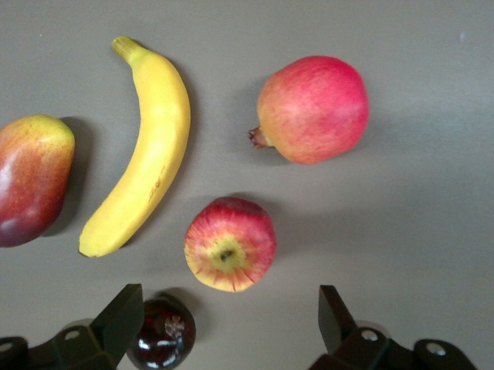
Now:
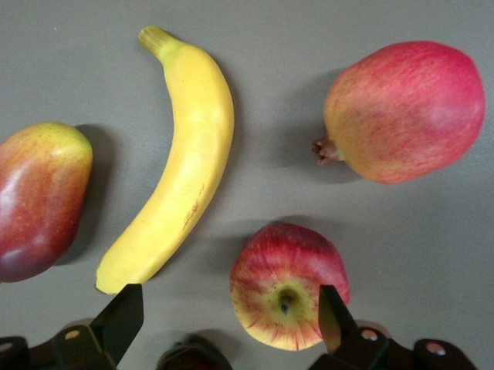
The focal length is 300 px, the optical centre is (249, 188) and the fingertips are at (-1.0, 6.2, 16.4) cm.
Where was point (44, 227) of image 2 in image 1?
[35, 200]
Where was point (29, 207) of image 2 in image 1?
[23, 184]
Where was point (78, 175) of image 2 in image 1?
[62, 158]
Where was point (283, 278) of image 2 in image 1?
[222, 235]
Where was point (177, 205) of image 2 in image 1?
[144, 182]
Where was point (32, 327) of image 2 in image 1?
[25, 288]
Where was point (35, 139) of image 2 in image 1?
[26, 129]
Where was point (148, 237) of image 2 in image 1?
[121, 207]
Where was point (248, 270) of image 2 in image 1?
[196, 230]
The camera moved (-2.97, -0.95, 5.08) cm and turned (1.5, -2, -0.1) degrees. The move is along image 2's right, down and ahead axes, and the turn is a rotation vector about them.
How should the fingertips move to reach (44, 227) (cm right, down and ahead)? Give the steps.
Same point in image 1: (35, 200)
Lens distortion: small
Corrected for the turn = (35, 200) rotated by (-1.5, 2, 0.1) degrees = (50, 207)
Parallax in y = 207 - 227 = -20 px
Pixels from centre = 207 - 188 = 19 px
Depth = (focal length · move down - pixels from centre · move ahead) / parallax = (300 · (-0.95) - 19 · 5.08) / (-20) = (-285 - 96.52) / (-20) = -381.52 / (-20) = 19.1 cm
Right of the camera = (x - centre x) · depth / focal length = (44 - 249) · 19.1 / 300 = -13.1 cm
Down from the camera = (y - centre y) · depth / focal length = (227 - 188) · 19.1 / 300 = 2.5 cm
Offset = (right, down, depth) - fingertips = (-13.1, 2.5, 19.1) - (-1.0, 6.2, 16.4) = (-12.1, -3.7, 2.7) cm
If I closed now, would that point be between the fingertips? no
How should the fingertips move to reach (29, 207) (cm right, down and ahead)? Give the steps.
Same point in image 1: (23, 184)
Lens distortion: small
Corrected for the turn = (23, 184) rotated by (-1.5, 2, 0.1) degrees = (39, 191)
Parallax in y = 191 - 207 = -16 px
Pixels from centre = 191 - 188 = 3 px
Depth = (focal length · move down - pixels from centre · move ahead) / parallax = (300 · (-0.95) - 3 · 5.08) / (-16) = (-285 - 15.24) / (-16) = -300.24 / (-16) = 18.8 cm
Right of the camera = (x - centre x) · depth / focal length = (29 - 249) · 18.8 / 300 = -13.8 cm
Down from the camera = (y - centre y) · depth / focal length = (207 - 188) · 18.8 / 300 = 1.2 cm
Offset = (right, down, depth) - fingertips = (-13.8, 1.2, 18.8) - (-1.0, 6.2, 16.4) = (-12.8, -5.0, 2.4) cm
If I closed now, would that point be between the fingertips? no
